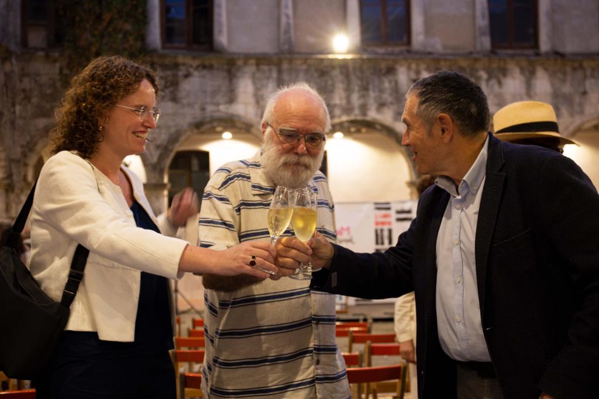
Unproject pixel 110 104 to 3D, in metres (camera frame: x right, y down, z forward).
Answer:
(-0.68, -0.34, 2.38)

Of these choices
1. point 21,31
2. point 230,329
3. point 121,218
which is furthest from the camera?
point 21,31

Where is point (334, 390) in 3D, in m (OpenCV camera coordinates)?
(0.14, 0.75, 2.59)

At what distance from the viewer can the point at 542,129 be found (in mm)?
3439

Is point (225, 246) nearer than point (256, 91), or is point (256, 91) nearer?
point (225, 246)

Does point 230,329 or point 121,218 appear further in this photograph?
point 230,329

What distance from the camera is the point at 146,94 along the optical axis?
2.46 m

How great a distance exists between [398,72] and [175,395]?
1199 centimetres

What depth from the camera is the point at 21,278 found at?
7.07 feet

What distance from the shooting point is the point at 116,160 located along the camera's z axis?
2.44 meters

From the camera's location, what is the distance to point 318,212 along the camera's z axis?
9.25 feet

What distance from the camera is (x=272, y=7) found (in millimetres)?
13930

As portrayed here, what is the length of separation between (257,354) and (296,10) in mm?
12383

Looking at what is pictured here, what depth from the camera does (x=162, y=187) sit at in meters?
13.3

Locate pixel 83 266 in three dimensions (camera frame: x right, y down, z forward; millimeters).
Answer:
(-712, 222, 2174)

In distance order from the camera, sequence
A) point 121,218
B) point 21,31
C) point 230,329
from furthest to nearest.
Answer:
point 21,31, point 230,329, point 121,218

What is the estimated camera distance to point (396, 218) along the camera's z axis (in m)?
11.6

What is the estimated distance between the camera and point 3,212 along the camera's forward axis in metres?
12.7

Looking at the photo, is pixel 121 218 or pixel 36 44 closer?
pixel 121 218

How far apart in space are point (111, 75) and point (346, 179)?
13.7 meters

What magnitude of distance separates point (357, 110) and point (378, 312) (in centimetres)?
419

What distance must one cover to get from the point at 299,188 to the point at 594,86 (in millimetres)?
13691

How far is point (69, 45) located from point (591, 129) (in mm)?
11791
